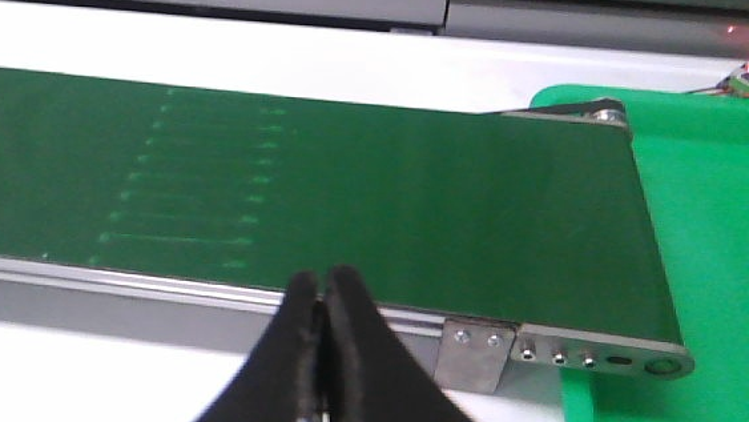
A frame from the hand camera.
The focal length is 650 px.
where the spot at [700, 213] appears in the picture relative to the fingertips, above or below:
above
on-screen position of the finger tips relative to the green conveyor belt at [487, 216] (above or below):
below
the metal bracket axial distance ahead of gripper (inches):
6.8
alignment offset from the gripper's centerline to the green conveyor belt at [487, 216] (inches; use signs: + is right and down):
[+3.5, +3.7]
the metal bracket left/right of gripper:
right
